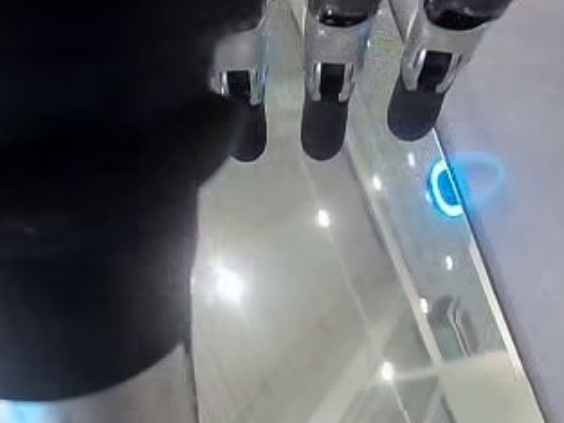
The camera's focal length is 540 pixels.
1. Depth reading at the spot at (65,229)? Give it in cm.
6.3
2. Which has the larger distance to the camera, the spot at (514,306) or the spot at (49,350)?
spot at (514,306)
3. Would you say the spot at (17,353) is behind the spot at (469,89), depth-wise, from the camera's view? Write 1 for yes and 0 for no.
0
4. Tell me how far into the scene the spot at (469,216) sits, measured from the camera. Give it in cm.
53.6
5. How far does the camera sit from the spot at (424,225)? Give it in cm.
55.6
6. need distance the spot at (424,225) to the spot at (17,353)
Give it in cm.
52.1
